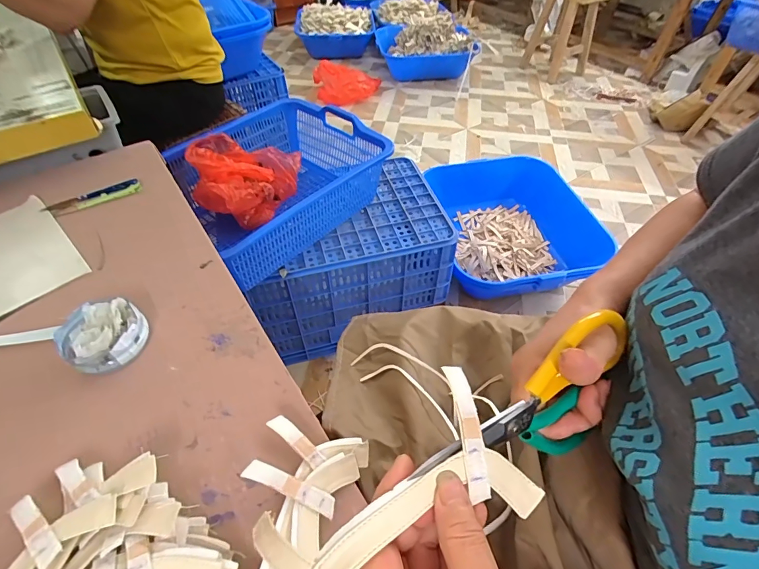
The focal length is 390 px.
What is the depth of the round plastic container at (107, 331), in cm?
37.0
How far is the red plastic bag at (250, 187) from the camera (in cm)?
92.3
